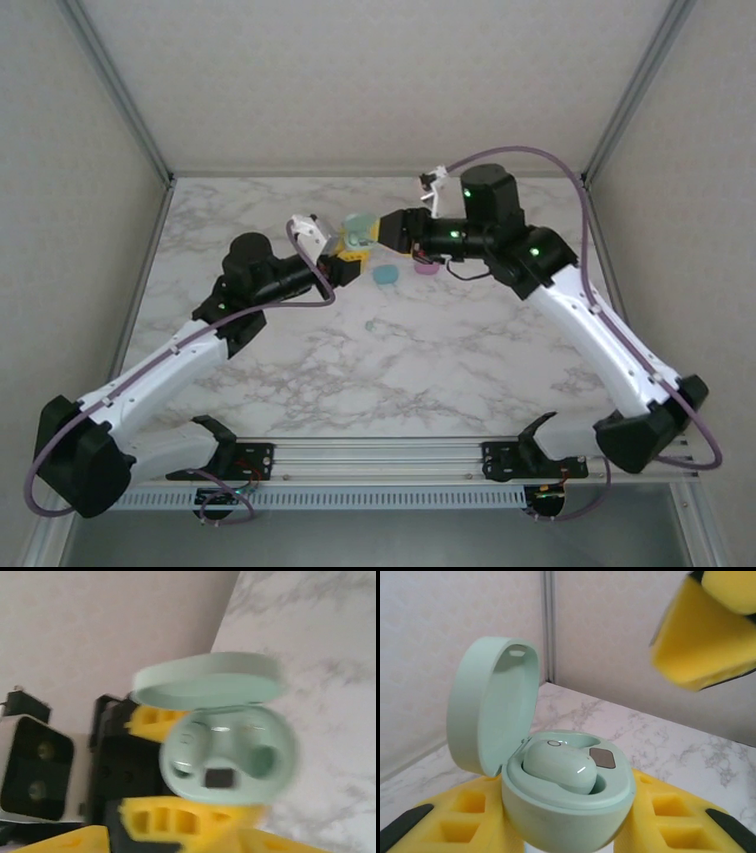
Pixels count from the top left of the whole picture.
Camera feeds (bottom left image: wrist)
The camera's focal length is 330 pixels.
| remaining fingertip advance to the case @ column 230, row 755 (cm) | 4 |
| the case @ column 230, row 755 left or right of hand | right |
